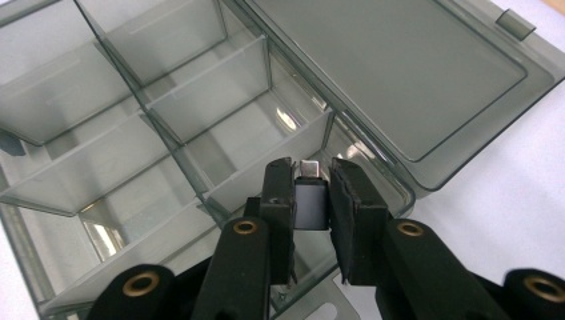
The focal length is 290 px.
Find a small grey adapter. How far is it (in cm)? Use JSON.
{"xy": [311, 200], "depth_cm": 9.2}
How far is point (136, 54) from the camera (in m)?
0.153
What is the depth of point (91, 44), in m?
0.135
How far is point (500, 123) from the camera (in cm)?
15.5
